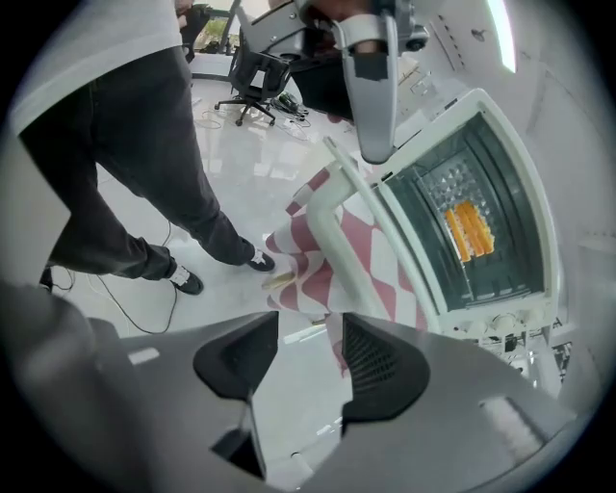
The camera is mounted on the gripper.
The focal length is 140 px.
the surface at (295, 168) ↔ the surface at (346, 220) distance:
1298 mm
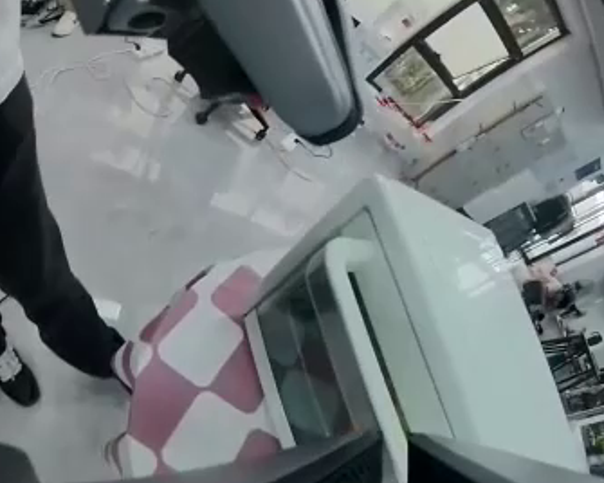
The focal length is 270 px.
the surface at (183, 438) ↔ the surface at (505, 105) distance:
3464 mm
